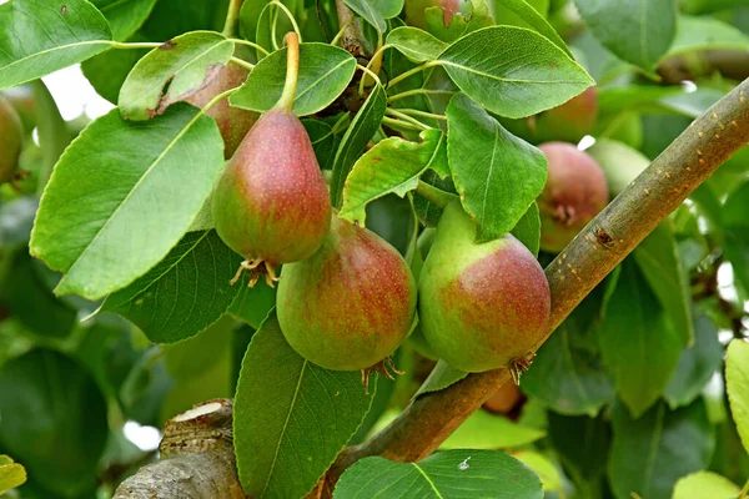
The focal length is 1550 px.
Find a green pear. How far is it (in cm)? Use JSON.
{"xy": [481, 297], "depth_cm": 62.0}
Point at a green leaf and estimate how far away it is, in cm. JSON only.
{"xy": [125, 198], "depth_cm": 58.1}
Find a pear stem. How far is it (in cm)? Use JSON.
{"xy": [290, 71], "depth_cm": 61.8}
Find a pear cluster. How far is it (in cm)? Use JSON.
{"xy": [365, 268], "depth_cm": 61.7}
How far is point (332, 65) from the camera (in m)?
0.639
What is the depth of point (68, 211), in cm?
57.5
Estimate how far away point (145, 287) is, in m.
0.709
